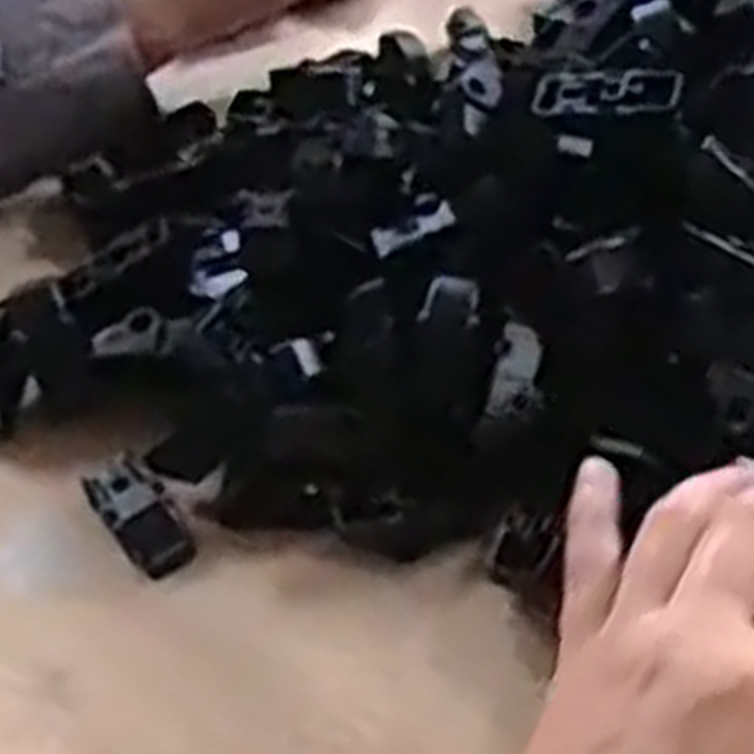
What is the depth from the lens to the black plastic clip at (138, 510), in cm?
46.1
